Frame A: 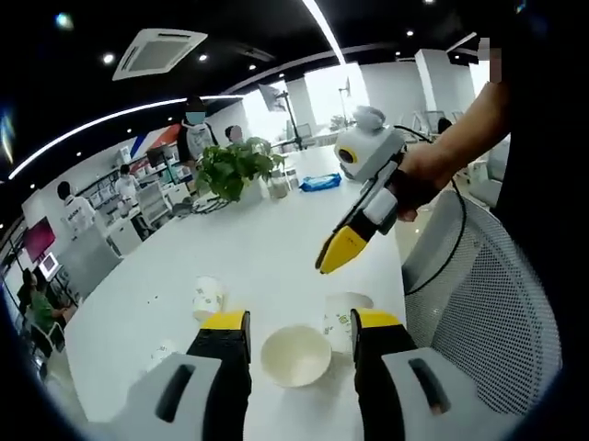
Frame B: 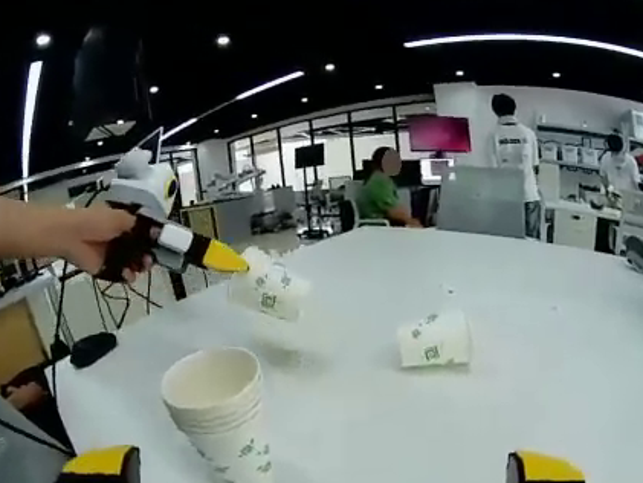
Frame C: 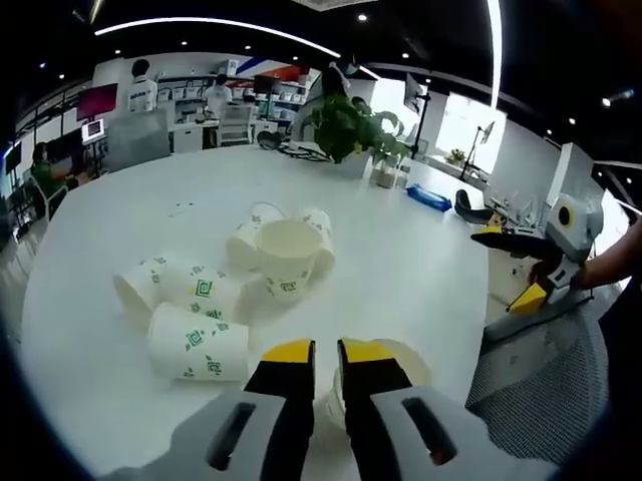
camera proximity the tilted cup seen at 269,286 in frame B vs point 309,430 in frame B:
point 309,430 in frame B
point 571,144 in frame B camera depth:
360.1 cm
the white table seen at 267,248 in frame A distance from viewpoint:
51.5 cm
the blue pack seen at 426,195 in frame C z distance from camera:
68.4 cm
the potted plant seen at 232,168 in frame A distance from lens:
68.9 cm
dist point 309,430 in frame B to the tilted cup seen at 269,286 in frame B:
15.4 cm
